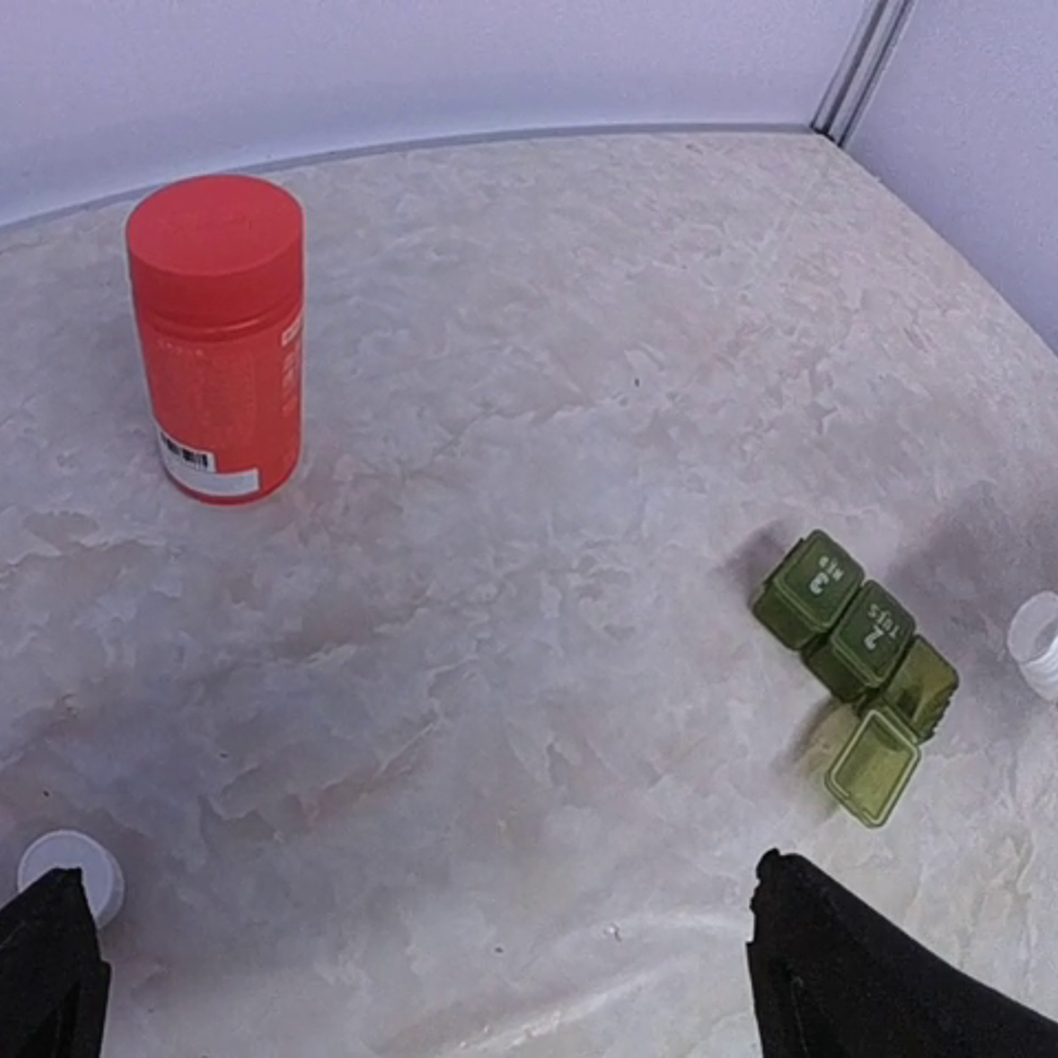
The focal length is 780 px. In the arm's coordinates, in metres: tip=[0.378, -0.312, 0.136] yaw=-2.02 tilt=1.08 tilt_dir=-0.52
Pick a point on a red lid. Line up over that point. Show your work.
Red lid: pixel (214, 241)
Where the gripper would land: (361, 966)
Offset right in the image: about -0.051 m
Offset up in the image: about 0.166 m
Image right, in the arm's axes = (cos(yaw), sin(yaw)) = (cos(-2.02), sin(-2.02)) = (-0.434, -0.901)
Image up, in the arm's axes = (-sin(yaw), cos(yaw)) = (0.901, -0.434)
Move = offset right * image right + offset up * image up = -0.051 * (-0.434, -0.901) + 0.166 * (0.901, -0.434) = (0.172, -0.026) m
New position = tip + move = (0.378, -0.312) + (0.172, -0.026) = (0.550, -0.338) m
Distance to move = sqrt(0.172^2 + (-0.026)^2) = 0.174 m
Lined up before the move (within 0.02 m)? 0.174 >= 0.02, so no
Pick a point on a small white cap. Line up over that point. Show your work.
Small white cap: pixel (62, 847)
Where the gripper would land: (361, 966)
Offset right in the image: about -0.087 m
Offset up in the image: about 0.026 m
Image right, in the arm's axes = (cos(yaw), sin(yaw)) = (cos(-2.02), sin(-2.02)) = (-0.434, -0.901)
Image up, in the arm's axes = (-sin(yaw), cos(yaw)) = (0.901, -0.434)
Move = offset right * image right + offset up * image up = -0.087 * (-0.434, -0.901) + 0.026 * (0.901, -0.434) = (0.061, 0.067) m
New position = tip + move = (0.378, -0.312) + (0.061, 0.067) = (0.439, -0.245) m
Distance to move = sqrt(0.061^2 + 0.067^2) = 0.091 m
Lined up before the move (within 0.02 m)? 0.091 >= 0.02, so no
